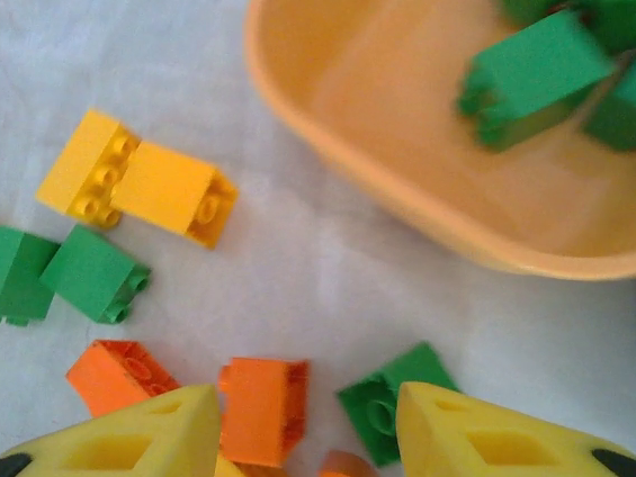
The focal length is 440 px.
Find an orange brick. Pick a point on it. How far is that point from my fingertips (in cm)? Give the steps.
Where the fingertips would meet: at (306, 406), depth ≈ 9.3 cm
Orange brick: at (266, 407), depth ≈ 14.1 cm
Forward = object depth - fingertip depth = 14.1 - 9.3 = 4.8 cm
Right of the fingertips ≈ -1.2 cm
Down from the fingertips ≈ 1.9 cm
Distance = √(forward² + right² + down²) = √(4.8² + (-1.2)² + 1.9²) = 5.3 cm
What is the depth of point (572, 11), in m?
0.172
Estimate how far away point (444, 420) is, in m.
0.072
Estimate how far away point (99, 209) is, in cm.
20.1
